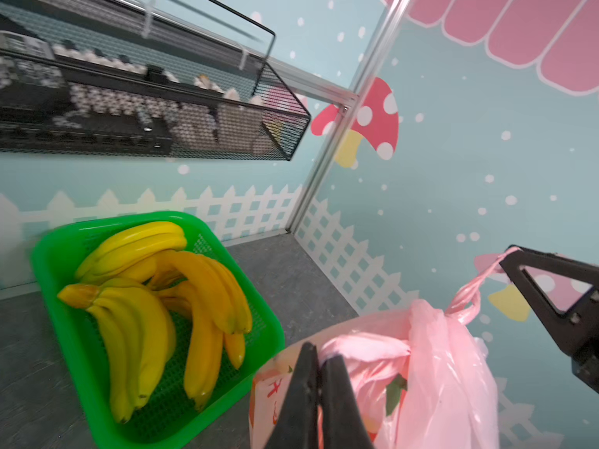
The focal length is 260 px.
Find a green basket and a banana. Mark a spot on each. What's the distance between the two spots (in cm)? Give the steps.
Green basket: at (163, 426), depth: about 37.1 cm
Banana: at (121, 408), depth: about 33.0 cm
Offset in the image plane: about 5.8 cm
Depth offset = 37.1 - 33.0 = 4.1 cm
Straight-line distance = sqrt(offset in the image plane^2 + depth offset^2) = sqrt(5.8^2 + 4.1^2) = 7.1 cm
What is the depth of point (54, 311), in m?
0.335
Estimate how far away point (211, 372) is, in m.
0.383
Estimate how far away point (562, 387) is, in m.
0.505
